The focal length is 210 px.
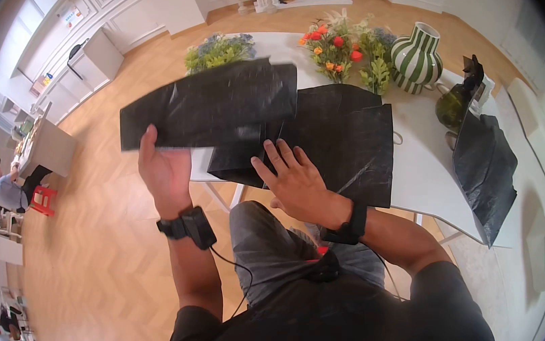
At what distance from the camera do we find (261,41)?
621mm

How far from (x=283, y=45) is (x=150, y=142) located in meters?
0.556

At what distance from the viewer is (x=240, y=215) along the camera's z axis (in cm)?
59.6

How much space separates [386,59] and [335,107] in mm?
227

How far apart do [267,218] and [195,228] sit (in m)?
0.360

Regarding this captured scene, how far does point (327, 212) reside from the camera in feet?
1.015

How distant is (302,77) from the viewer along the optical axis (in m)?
0.531

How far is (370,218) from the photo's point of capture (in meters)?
0.293

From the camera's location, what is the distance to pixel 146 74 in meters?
1.976

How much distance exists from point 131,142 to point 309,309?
0.351 metres

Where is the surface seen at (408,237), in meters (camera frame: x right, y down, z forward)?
(0.208, 0.098, 0.256)

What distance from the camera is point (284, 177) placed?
0.346 m

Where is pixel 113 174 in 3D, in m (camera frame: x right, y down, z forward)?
(-1.486, 0.019, 1.525)

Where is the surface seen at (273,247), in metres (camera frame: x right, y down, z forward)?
(0.004, 0.206, 0.534)

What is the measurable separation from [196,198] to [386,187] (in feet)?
3.347

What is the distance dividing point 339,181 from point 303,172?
88mm

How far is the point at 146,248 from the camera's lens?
3.930 ft

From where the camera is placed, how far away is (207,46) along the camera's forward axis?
58.2 cm
